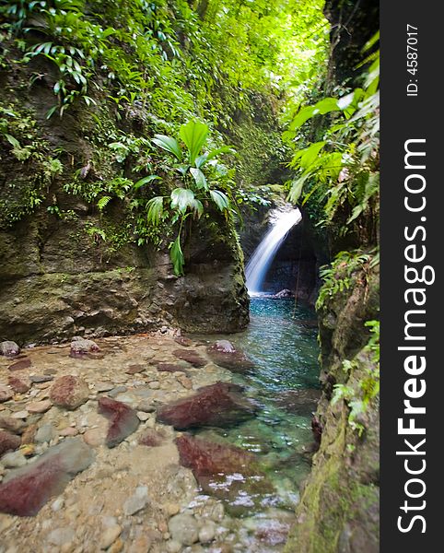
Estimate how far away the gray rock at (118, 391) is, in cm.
221.7
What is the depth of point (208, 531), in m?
1.137
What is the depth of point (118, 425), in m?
1.864
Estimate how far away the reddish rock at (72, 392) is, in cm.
206.1
